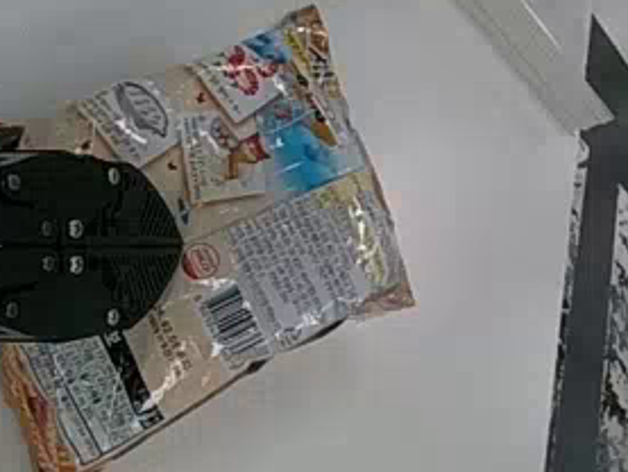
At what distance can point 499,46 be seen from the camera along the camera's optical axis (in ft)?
1.605

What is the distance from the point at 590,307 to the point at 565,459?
2.138 ft

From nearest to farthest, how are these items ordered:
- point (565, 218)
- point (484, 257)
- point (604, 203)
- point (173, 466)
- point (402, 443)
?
1. point (173, 466)
2. point (402, 443)
3. point (484, 257)
4. point (565, 218)
5. point (604, 203)

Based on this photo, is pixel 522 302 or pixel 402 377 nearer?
pixel 402 377

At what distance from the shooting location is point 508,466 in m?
0.401

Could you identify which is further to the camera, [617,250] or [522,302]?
[617,250]

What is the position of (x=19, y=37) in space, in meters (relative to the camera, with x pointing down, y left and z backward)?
(-0.092, 0.136, -0.231)

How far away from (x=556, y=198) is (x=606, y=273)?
203.0cm

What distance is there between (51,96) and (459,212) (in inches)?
12.10

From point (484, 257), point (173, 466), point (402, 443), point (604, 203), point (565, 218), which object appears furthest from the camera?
point (604, 203)

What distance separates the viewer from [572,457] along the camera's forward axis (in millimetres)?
1824

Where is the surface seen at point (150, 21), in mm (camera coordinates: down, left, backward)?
(-118, 89, -273)

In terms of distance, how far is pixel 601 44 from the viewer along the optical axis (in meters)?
2.598

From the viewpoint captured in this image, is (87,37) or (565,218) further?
(565,218)

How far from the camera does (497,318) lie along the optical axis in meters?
0.422

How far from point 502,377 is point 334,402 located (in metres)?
0.183

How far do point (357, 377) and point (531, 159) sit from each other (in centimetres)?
31.2

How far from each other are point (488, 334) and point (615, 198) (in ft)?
7.926

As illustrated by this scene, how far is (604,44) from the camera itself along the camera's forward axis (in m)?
2.613

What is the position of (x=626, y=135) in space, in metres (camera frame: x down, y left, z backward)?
(-0.548, -1.694, -2.614)

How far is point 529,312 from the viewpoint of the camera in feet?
1.486

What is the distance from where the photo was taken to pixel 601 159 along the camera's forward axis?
7.761ft

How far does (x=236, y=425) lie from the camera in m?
0.268
